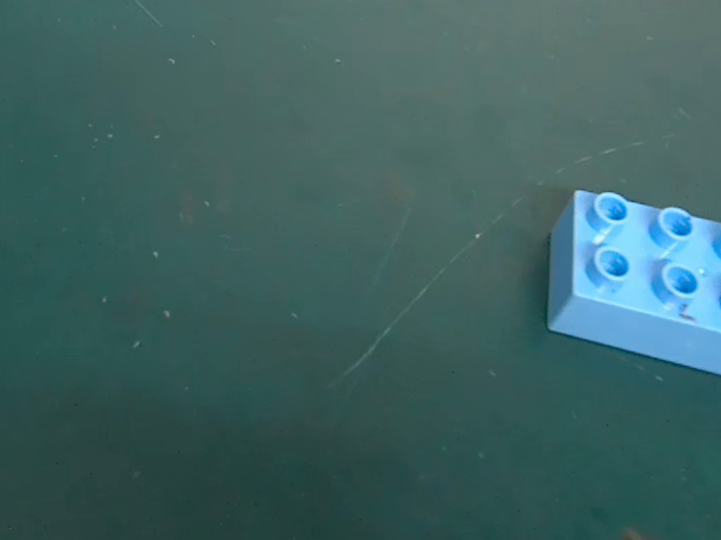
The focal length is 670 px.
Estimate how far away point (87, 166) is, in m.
0.207
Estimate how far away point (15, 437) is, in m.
0.160
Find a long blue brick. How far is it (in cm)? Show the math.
Position in the image: (709, 295)
Edges: (685, 365), (718, 223)
Apparent span = √((718 - 685)² + (365 - 223)²) = 146 px
True span ≈ 3.6 cm
Depth = focal length · true span / apparent span = 670 · 3.6 / 146 = 16.5 cm
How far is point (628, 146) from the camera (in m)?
0.213
